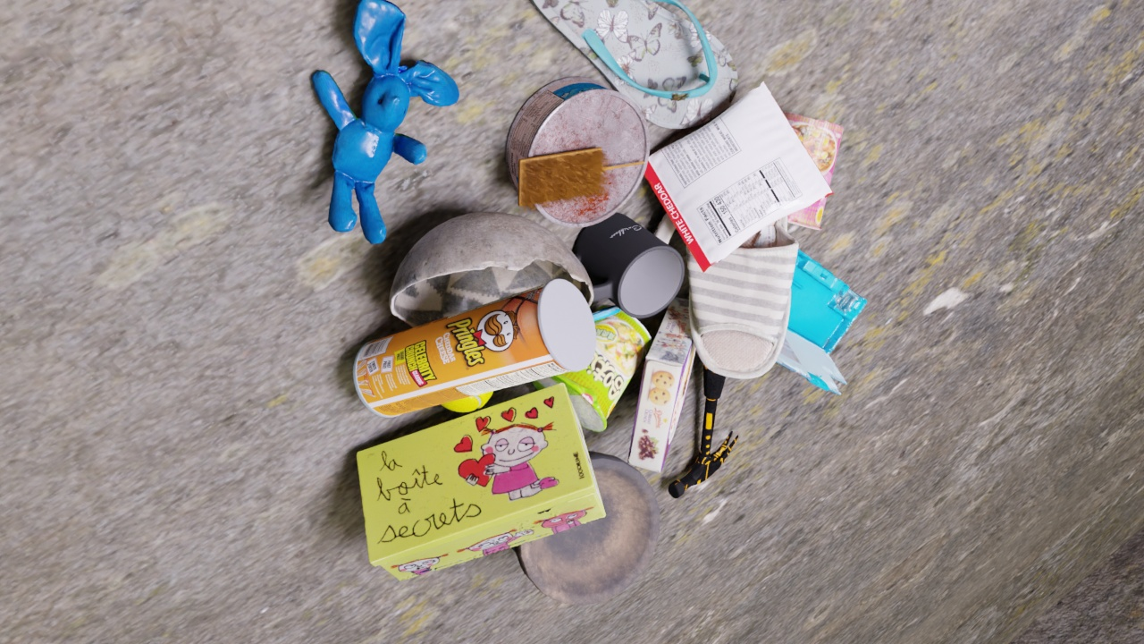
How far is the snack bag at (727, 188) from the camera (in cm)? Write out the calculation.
Opposite edges: (669, 217), (798, 137)
True span across the view ≈ 14.8 cm
Span in the image = sqrt((798 - 669)^2 + (217 - 137)^2) = 152 px
Focal length ≈ 820 px
Distance from the camera = focal length * true span / span in the image = 820 * 14.8 / 152 = 79.8 cm
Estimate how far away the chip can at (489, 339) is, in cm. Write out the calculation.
Opposite edges: (353, 377), (592, 318)
True span across the view ≈ 21.2 cm
Span in the image = sqrt((592 - 353)^2 + (377 - 318)^2) = 246 px
Distance from the camera = focal length * true span / span in the image = 820 * 21.2 / 246 = 70.7 cm
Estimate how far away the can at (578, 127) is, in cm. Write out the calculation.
Opposite edges: (577, 76), (577, 227)
True span across the view ≈ 14.0 cm
Span in the image = 227 - 76 = 151 px
Distance from the camera = focal length * true span / span in the image = 820 * 14.0 / 151 = 76.0 cm
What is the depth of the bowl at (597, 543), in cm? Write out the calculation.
Opposite edges: (643, 475), (550, 597)
True span across the view ≈ 16.5 cm
Span in the image = sqrt((643 - 550)^2 + (597 - 475)^2) = 153 px
Distance from the camera = focal length * true span / span in the image = 820 * 16.5 / 153 = 88.4 cm
